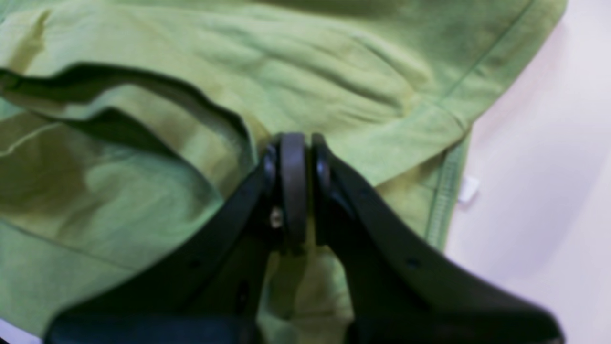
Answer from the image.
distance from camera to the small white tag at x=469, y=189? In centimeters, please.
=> 13.2
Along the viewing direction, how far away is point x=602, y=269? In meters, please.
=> 0.146
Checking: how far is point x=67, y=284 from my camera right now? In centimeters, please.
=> 11.3
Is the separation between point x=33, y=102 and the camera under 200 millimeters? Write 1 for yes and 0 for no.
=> 1
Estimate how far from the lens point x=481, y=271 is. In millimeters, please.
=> 136
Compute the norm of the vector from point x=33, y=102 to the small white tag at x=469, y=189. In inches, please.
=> 7.7
